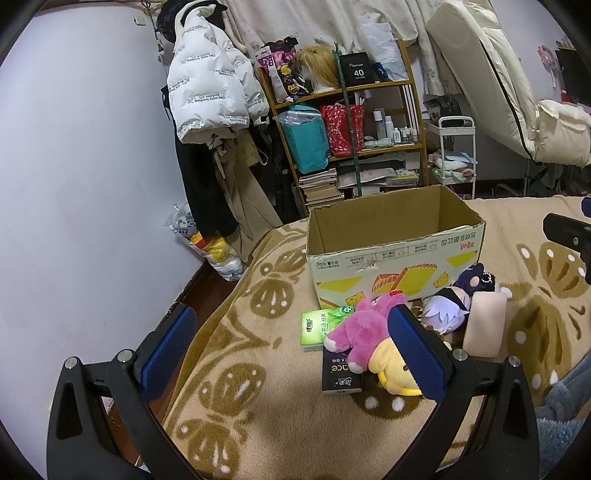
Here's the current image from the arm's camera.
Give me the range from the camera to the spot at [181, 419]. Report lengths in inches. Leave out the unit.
9.0

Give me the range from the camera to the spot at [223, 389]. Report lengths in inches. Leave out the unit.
10.6

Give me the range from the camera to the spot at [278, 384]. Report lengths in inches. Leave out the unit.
10.1

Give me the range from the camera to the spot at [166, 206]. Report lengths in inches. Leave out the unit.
40.1

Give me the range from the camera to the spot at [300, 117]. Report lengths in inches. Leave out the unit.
35.8

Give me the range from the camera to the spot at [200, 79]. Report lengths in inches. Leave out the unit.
23.8

